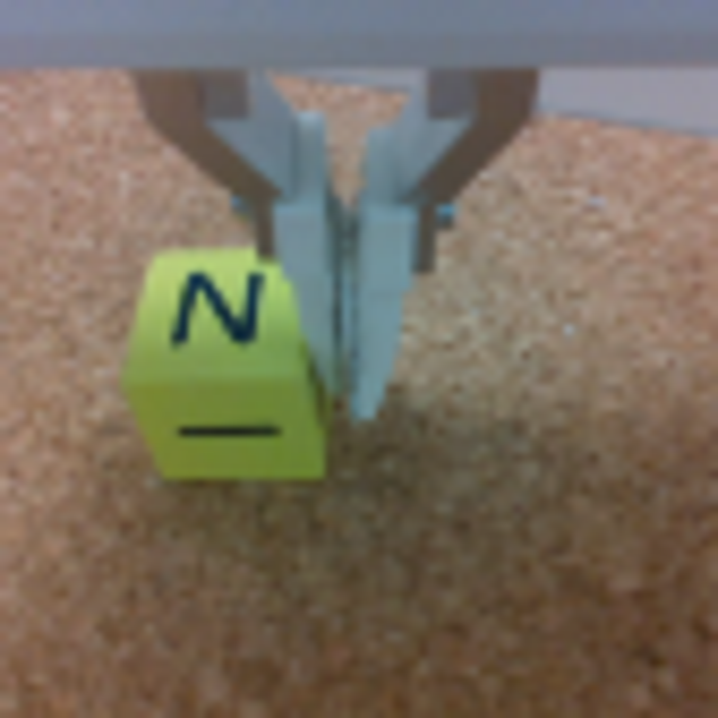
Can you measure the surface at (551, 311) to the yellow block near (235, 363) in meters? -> 0.089 m
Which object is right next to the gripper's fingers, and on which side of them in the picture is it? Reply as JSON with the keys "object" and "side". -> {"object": "block", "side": "left"}
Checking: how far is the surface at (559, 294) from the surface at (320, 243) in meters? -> 0.093 m
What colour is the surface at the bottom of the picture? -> It is a speckled brown.
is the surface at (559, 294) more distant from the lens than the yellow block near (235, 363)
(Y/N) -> Y
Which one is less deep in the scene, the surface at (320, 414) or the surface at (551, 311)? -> The surface at (320, 414)
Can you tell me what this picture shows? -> A robot gripper with its fingers close together hovers beside a yellow-green block marked with a letter N and a dash, on a speckled brown surface.
